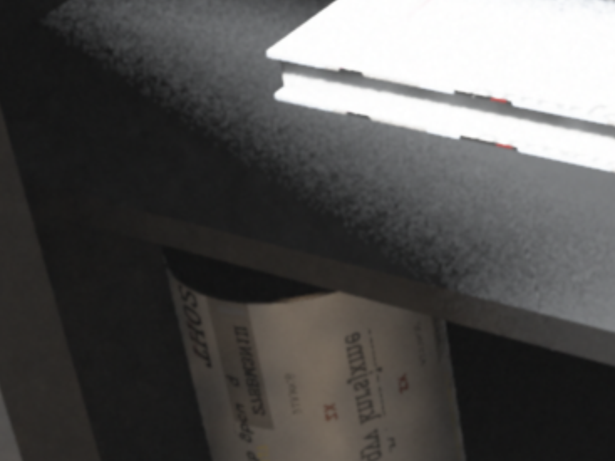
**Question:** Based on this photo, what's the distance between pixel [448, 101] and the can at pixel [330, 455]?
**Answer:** 12.3 cm

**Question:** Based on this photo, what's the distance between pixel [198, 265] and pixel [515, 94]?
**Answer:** 11.7 cm

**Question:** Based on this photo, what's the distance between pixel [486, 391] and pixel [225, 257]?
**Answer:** 24.8 cm

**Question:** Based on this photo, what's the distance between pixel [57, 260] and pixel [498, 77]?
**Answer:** 15.3 cm

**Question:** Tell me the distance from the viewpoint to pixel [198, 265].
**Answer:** 44.9 cm

